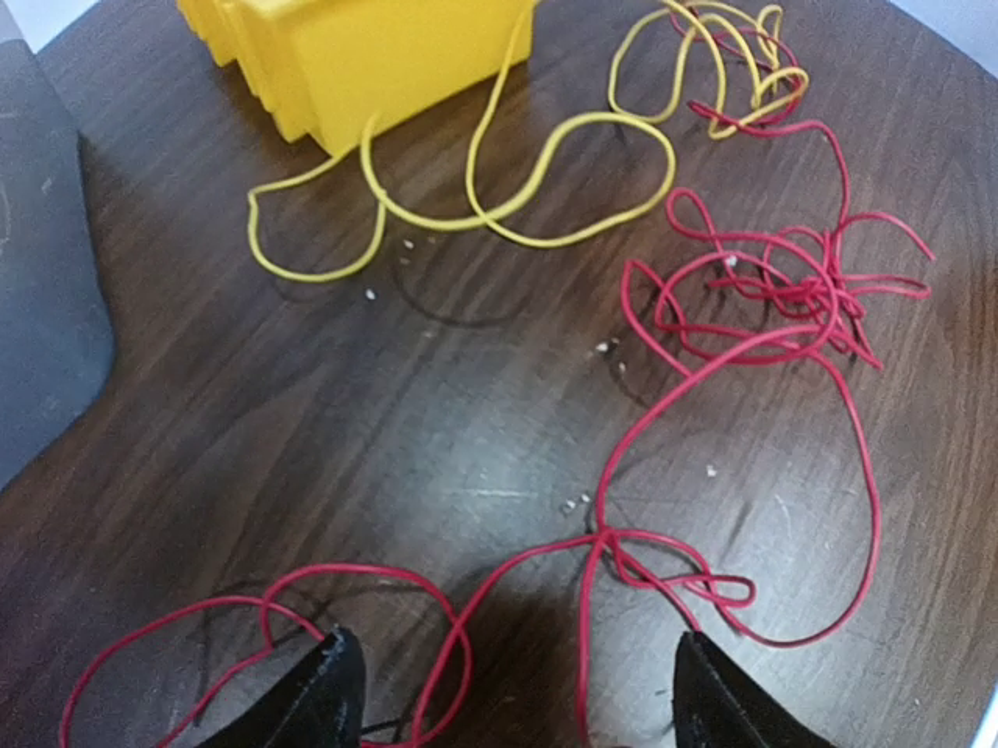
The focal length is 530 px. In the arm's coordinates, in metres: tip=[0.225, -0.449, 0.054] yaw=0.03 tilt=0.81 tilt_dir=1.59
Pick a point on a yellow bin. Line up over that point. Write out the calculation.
Yellow bin: pixel (373, 55)
Spot straight below the gripper: (516, 642)
Error right in the image ≈ -0.051 m
Error up in the image ≈ 0.176 m
Image right, in the arm's axes = (cos(yaw), sin(yaw)) = (cos(0.03), sin(0.03)) = (1.000, 0.030)
Image up, in the arm's axes = (-sin(yaw), cos(yaw)) = (-0.030, 1.000)
Move = error right × image right + error up × image up = -0.051 × (1.000, 0.030) + 0.176 × (-0.030, 1.000) = (-0.056, 0.174) m
Target = tip + move = (0.225, -0.449) + (-0.056, 0.174) = (0.169, -0.275) m
Distance to move = √((-0.056)² + 0.174²) = 0.183 m
Lined up before the move (within 0.02 m)? 0.183 ≥ 0.02, so no
